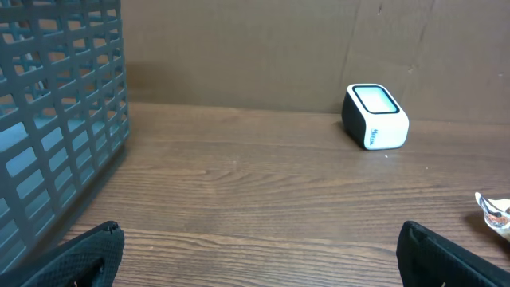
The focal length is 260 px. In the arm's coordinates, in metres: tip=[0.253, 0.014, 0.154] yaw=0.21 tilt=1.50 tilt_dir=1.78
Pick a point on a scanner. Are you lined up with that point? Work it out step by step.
Scanner: at (374, 116)
Spot straight below the gripper: below the picture
Offset right in the picture ≈ 0.218 m
Offset up in the picture ≈ 0.360 m
Picture right, in the arm's axes = (cos(yaw), sin(yaw)) = (cos(0.21), sin(0.21)) = (0.978, 0.208)
Picture up, in the arm's axes = (-sin(yaw), cos(yaw)) = (-0.208, 0.978)
Move = offset right · picture right + offset up · picture up = 0.218 · (0.978, 0.208) + 0.360 · (-0.208, 0.978) = (0.138, 0.397) m
Goal = tip + move = (0.253, 0.014) + (0.138, 0.397) = (0.391, 0.411) m
Length of the move = √(0.138² + 0.397²) = 0.420 m
Lined up (within 0.02 m)? 0.420 ≥ 0.02, so no
